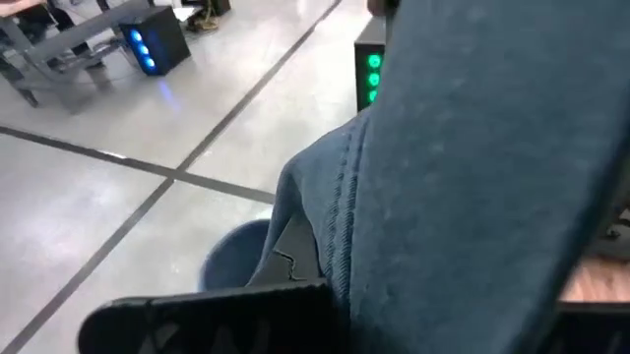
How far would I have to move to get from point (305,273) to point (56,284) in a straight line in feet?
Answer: 6.1
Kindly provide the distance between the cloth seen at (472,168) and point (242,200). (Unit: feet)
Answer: 5.4
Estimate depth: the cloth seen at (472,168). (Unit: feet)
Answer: 0.2
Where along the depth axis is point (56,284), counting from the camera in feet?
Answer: 4.7
